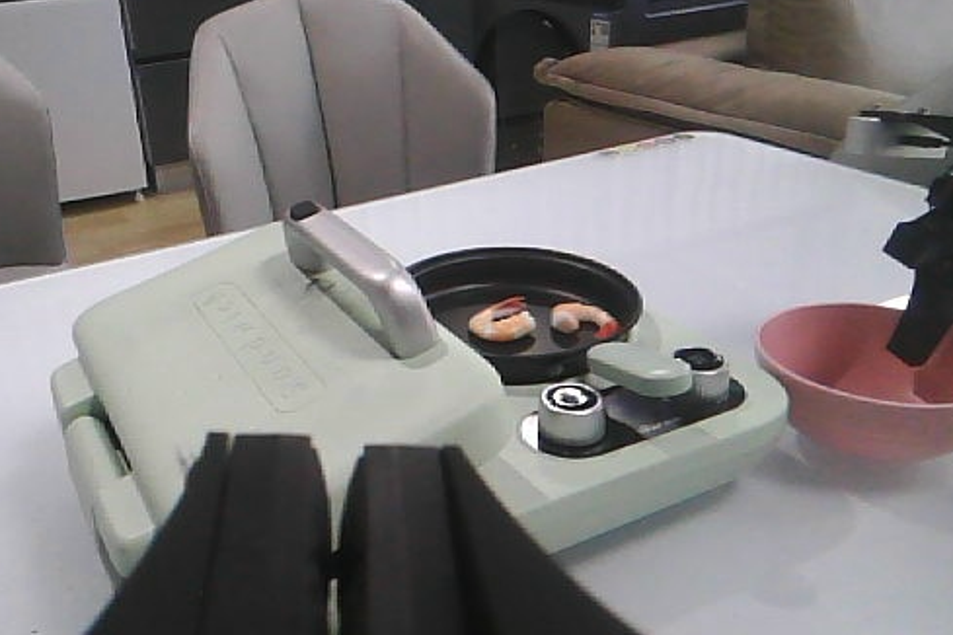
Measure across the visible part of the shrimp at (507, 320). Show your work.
Real size ~ 3.7 cm
Edge pixels: (476, 335), (527, 312)
Size in pixels = sqrt((527 - 476)**2 + (335 - 312)**2) = 56 px
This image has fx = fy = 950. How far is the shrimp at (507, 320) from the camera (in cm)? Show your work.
Distance = focal length * real size / size in pixels = 950 * 3.7 / 56 = 62.8 cm
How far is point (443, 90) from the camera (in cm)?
146.3
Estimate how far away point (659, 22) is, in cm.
217.3
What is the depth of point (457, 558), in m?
0.093
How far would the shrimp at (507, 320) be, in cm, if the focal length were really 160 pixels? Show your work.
Distance = focal length * real size / size in pixels = 160 * 3.7 / 56 = 10.6 cm
